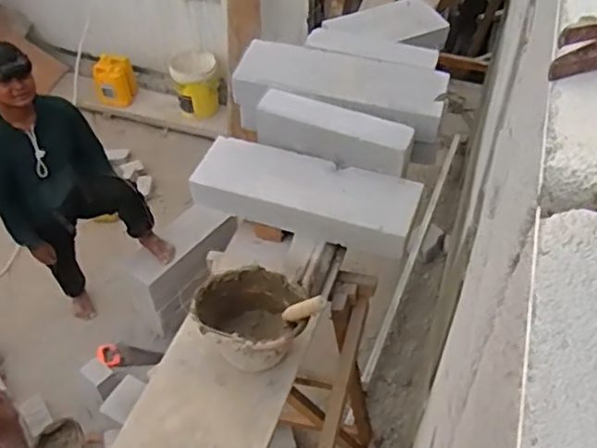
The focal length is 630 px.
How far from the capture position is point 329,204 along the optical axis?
1697 mm

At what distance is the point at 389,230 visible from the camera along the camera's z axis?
1.64 metres

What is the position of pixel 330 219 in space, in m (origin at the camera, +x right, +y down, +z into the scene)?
(0.087, -0.011, 1.685)

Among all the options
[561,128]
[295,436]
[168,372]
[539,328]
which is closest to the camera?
[539,328]

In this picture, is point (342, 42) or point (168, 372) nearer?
point (168, 372)

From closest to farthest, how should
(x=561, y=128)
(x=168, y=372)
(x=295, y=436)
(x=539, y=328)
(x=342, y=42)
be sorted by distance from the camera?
(x=539, y=328), (x=561, y=128), (x=168, y=372), (x=342, y=42), (x=295, y=436)

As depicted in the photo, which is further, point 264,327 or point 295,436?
point 295,436

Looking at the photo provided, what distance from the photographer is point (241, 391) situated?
148.5 centimetres

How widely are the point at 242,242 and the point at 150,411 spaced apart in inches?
21.82

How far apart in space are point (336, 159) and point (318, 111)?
0.480 ft

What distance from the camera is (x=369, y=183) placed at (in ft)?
5.60

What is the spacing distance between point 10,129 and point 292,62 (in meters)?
1.29

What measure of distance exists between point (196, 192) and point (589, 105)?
1557mm

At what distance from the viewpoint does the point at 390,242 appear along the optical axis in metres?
1.65

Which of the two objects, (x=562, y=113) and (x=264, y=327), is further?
(x=264, y=327)

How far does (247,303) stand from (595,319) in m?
1.40

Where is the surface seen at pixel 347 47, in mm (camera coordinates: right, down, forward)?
(165, -592, 2101)

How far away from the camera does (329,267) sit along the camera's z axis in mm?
1719

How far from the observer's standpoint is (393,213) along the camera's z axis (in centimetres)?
164.6

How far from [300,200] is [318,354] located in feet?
2.96

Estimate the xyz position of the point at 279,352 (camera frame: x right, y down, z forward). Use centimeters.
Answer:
(-4.6, 30.0, 146.6)

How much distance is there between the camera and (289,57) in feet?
6.39

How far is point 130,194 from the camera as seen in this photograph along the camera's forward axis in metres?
2.83
